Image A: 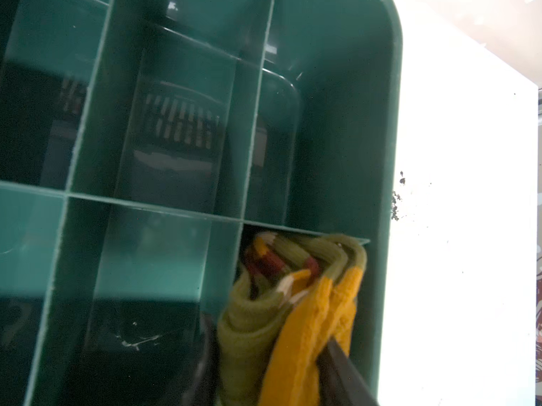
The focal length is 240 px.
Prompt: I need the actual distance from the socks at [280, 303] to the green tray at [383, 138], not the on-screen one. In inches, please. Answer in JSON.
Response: {"estimate_in": 3.3}

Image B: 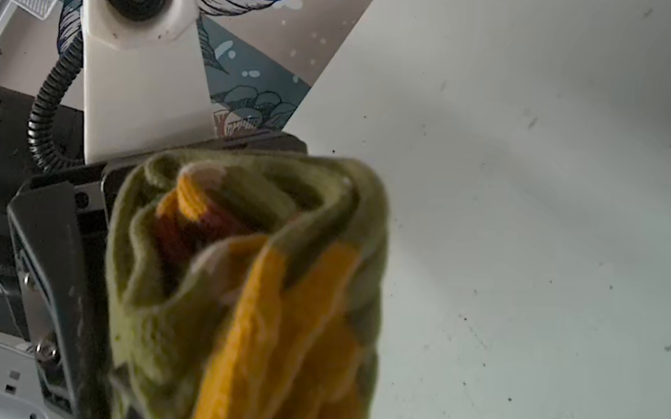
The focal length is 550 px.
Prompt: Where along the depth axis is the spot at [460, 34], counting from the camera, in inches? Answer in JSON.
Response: {"estimate_in": 21.0}

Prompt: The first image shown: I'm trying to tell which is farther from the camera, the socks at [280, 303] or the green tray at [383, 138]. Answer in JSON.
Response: {"estimate": "green tray"}

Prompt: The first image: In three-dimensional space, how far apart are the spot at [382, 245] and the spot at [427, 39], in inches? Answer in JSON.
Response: {"estimate_in": 10.7}

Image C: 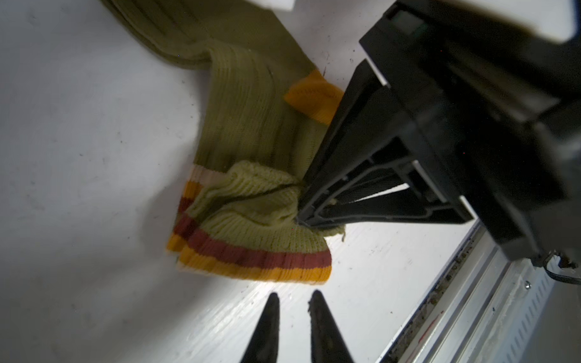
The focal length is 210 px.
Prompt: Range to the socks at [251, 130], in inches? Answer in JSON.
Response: {"estimate_in": 5.1}

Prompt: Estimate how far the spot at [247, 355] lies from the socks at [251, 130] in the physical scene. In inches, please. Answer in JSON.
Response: {"estimate_in": 3.9}

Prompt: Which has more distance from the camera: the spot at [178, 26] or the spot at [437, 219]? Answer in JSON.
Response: {"estimate": "spot at [178, 26]"}

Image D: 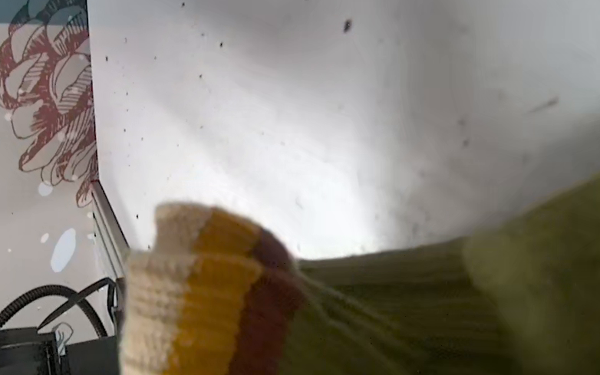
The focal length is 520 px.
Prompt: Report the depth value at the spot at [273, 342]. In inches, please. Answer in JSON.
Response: {"estimate_in": 2.9}

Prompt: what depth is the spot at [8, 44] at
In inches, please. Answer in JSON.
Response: {"estimate_in": 23.1}

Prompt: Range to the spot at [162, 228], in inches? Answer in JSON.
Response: {"estimate_in": 3.2}

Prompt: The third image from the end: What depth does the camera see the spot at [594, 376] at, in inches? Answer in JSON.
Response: {"estimate_in": 14.5}

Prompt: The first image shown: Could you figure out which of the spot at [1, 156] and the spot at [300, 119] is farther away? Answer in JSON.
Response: {"estimate": "spot at [300, 119]"}

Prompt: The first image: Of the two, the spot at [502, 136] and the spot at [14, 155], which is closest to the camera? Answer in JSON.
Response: {"estimate": "spot at [14, 155]"}

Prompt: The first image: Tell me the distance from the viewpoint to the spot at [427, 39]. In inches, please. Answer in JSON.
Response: {"estimate_in": 10.3}

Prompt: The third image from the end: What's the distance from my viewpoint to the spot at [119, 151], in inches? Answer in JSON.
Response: {"estimate_in": 7.1}

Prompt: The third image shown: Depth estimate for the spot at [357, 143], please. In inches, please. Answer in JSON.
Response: {"estimate_in": 3.0}

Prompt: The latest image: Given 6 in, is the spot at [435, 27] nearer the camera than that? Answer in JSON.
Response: {"estimate": true}

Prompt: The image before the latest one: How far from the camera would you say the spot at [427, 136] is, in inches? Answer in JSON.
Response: {"estimate_in": 2.4}

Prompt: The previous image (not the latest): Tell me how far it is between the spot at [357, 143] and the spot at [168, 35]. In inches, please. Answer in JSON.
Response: {"estimate_in": 4.6}

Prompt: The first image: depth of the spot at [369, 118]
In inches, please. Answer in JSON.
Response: {"estimate_in": 4.9}

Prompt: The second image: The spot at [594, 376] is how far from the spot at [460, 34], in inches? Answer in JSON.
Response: {"estimate_in": 11.2}

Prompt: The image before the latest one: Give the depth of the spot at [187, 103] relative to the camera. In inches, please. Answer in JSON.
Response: {"estimate_in": 5.0}

